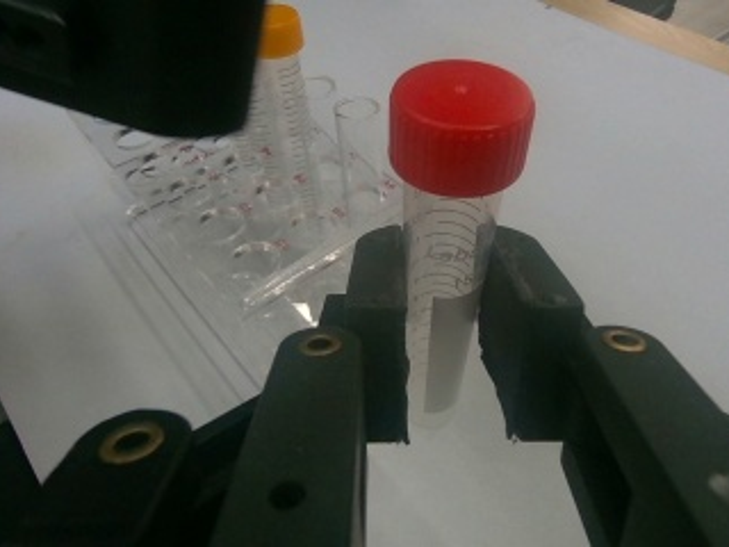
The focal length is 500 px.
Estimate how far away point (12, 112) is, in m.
0.340
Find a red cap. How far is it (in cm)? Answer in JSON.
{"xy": [463, 103], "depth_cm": 5.9}
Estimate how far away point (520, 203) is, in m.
0.291
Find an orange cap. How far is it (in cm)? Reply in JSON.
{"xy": [281, 39], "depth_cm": 16.8}
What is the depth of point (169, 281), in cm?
25.0
